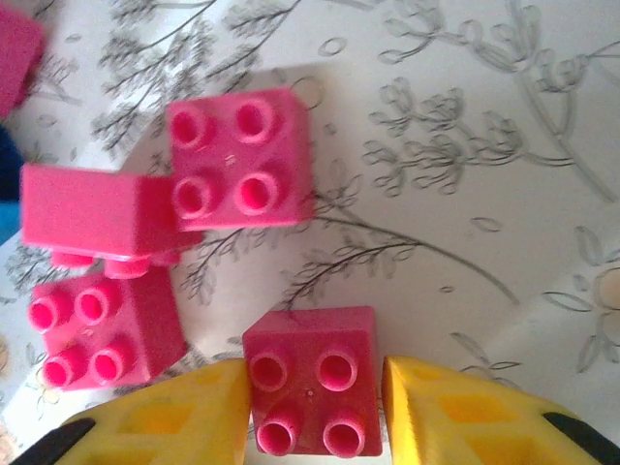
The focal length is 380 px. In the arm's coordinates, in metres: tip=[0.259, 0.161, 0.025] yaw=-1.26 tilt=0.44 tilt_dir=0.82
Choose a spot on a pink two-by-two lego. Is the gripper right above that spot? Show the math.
Pink two-by-two lego: pixel (310, 392)
Where the gripper would land: (317, 376)
Offset right in the picture ≈ -0.001 m
Offset up in the picture ≈ -0.002 m
Picture right, in the arm's axes = (cos(yaw), sin(yaw)) = (cos(-1.26), sin(-1.26)) = (0.306, -0.952)
Picture up, in the arm's axes = (-sin(yaw), cos(yaw)) = (0.952, 0.306)
Move = offset right * picture right + offset up * picture up = -0.001 * (0.306, -0.952) + (-0.002) * (0.952, 0.306) = (-0.002, 0.000) m
Target = tip + move = (0.259, 0.161) + (-0.002, 0.000) = (0.257, 0.161) m
Distance to move = sqrt((-0.002)^2 + 0.000^2) = 0.002 m
Lined up (within 0.02 m)? 0.002 < 0.02, so yes
